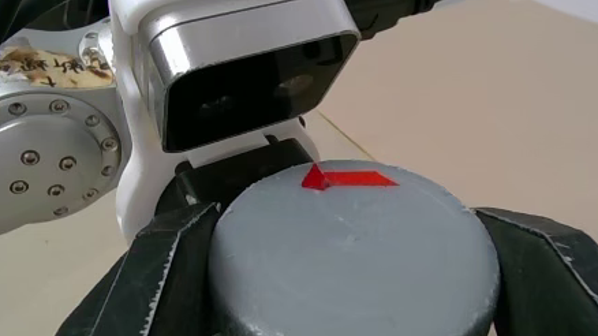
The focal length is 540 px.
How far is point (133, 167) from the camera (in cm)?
15.1
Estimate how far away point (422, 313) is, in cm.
7.8
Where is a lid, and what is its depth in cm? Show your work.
Location: (352, 271)
Opposite edges: (212, 283), (497, 283)
Apparent span = 497 - 212 = 285 px
Physical span ≈ 4.5 cm
Distance = focal length * physical span / apparent span = 540 * 4.5 / 285 = 8.5 cm
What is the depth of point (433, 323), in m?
0.077
